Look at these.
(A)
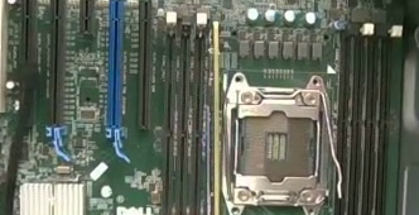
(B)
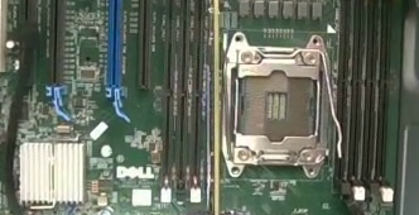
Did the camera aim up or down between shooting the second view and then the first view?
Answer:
Up.
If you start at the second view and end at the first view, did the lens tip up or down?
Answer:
Up.
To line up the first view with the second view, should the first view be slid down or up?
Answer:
Up.
